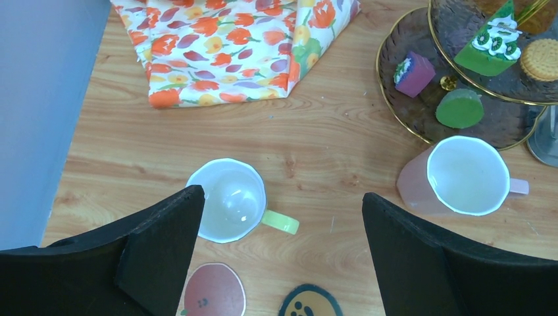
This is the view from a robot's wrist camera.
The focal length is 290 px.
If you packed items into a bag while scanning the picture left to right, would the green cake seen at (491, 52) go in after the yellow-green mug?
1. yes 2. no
1. yes
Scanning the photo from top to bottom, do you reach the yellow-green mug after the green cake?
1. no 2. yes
2. yes
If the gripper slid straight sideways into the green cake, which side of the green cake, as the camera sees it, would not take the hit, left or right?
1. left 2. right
2. right
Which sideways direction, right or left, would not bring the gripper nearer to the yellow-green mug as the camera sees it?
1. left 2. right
2. right
